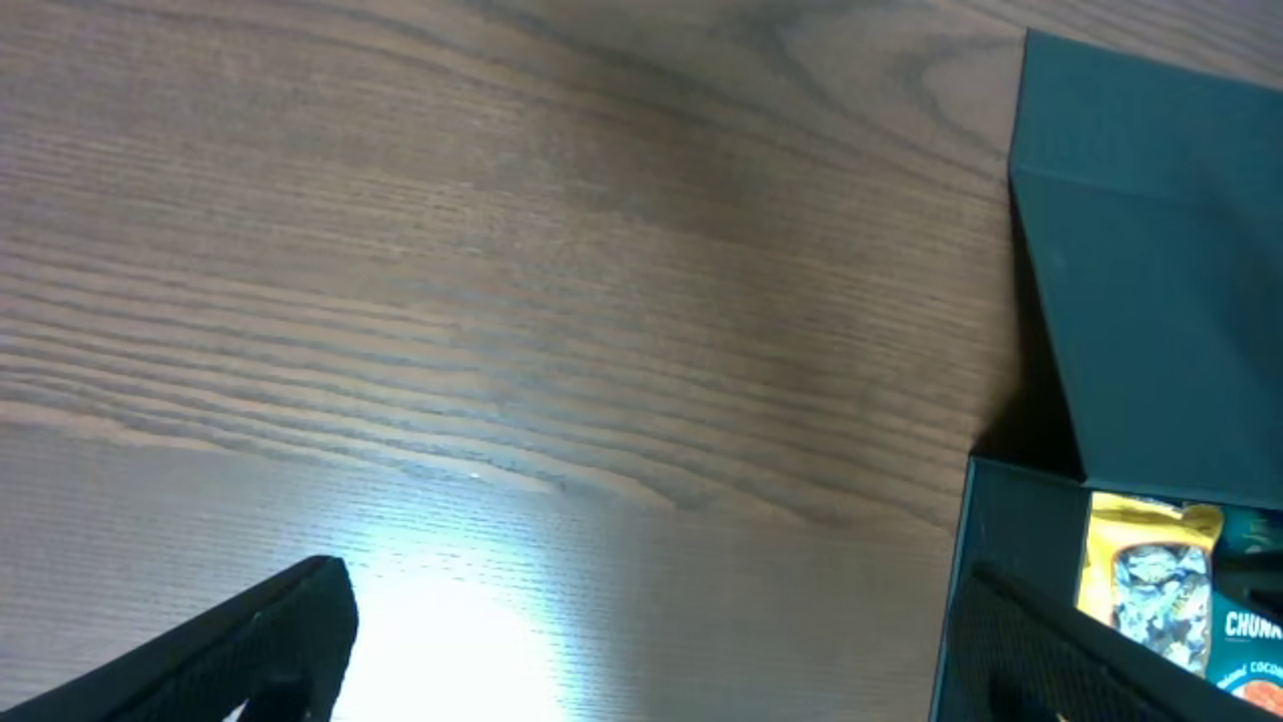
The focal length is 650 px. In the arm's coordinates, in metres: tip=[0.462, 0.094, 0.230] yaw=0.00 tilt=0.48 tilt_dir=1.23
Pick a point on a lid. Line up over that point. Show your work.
Lid: pixel (1147, 147)
Spot straight below the gripper: (562, 427)
Gap right in the image: about 0.339 m
Gap up in the image: about 0.164 m
Image right, in the arm's axes = (cos(yaw), sin(yaw)) = (cos(0.00), sin(0.00)) = (1.000, 0.000)
Image up, in the arm's axes = (-sin(yaw), cos(yaw)) = (0.000, 1.000)
Move = gap right * image right + gap up * image up = 0.339 * (1.000, 0.000) + 0.164 * (0.000, 1.000) = (0.339, 0.164) m
New position = tip + move = (0.462, 0.094) + (0.339, 0.164) = (0.801, 0.258) m
Distance to move = sqrt(0.339^2 + 0.164^2) = 0.377 m
Lined up before the move (within 0.02 m)? 0.377 >= 0.02, so no
